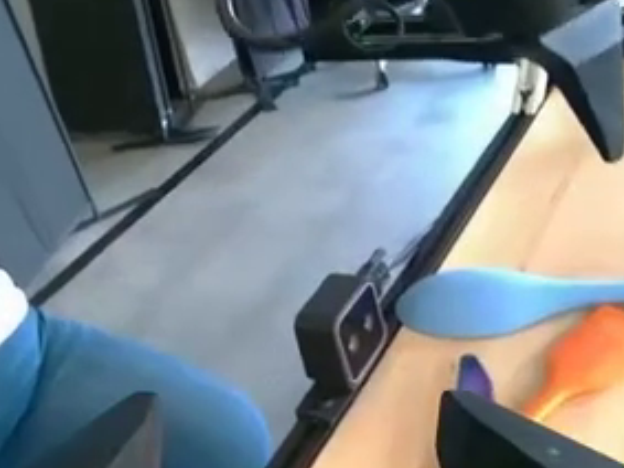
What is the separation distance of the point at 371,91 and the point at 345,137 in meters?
0.395

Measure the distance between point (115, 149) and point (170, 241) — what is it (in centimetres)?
88.3

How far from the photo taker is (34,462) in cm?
63.4

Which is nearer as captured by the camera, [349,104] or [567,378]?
[567,378]

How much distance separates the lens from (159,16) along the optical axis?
2.878m

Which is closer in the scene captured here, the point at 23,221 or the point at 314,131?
the point at 23,221

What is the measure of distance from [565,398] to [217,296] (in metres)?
1.560

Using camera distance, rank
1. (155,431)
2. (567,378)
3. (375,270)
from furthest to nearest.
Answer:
(375,270), (567,378), (155,431)

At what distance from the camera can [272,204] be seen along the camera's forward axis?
7.312 ft

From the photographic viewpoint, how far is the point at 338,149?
2.459 m

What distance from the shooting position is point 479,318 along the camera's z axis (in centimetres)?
41.8

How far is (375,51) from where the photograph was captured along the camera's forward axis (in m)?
0.793

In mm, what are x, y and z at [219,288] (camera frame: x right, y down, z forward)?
(-252, 146, 1904)

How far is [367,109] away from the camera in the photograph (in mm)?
2694

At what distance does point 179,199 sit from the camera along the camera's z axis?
7.837ft

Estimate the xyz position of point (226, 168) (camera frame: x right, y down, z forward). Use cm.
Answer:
(-30.6, -22.5, 251.1)

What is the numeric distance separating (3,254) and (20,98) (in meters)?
0.478

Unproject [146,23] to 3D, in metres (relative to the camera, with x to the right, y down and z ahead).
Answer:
(-0.649, -0.816, 2.798)

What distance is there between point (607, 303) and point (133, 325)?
5.164 ft

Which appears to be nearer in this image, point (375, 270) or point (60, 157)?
point (375, 270)

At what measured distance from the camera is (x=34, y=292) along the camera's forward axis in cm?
210.1

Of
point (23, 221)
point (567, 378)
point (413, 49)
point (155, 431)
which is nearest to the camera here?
point (155, 431)

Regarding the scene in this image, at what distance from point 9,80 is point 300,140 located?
0.994 metres
